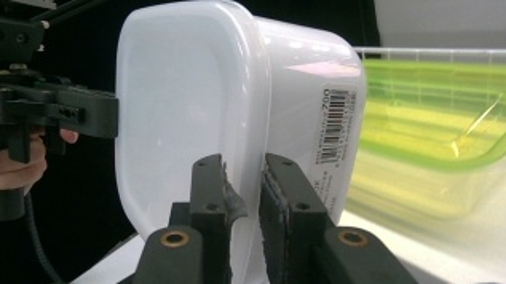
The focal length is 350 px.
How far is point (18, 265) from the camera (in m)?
1.170
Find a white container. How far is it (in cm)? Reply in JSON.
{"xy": [243, 88], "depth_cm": 10.4}
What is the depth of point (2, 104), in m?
0.195
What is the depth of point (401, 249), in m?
0.197
